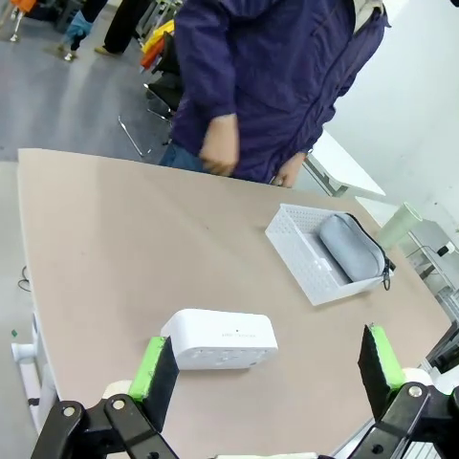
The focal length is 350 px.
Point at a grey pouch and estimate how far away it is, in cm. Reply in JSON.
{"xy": [360, 257], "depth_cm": 78.8}
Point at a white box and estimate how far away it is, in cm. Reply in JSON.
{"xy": [209, 339], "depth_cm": 36.7}
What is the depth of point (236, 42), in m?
0.703
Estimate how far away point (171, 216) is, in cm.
59.9
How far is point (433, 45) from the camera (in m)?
2.299
